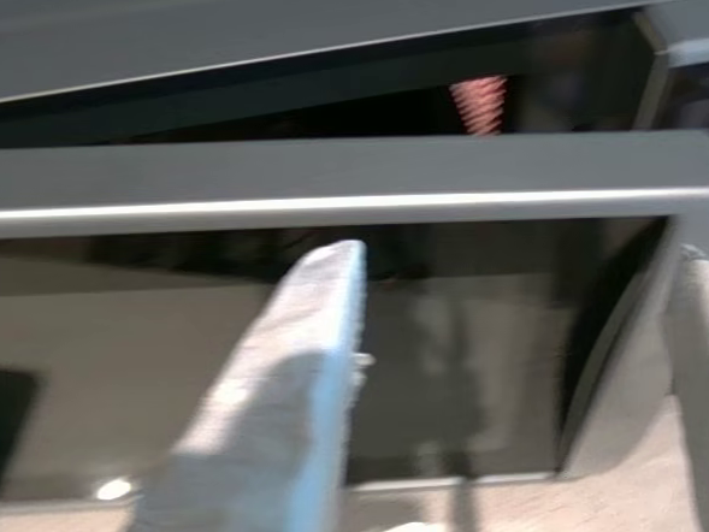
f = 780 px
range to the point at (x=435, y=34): 31 cm
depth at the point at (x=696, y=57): 29 cm
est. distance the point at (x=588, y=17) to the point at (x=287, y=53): 12 cm
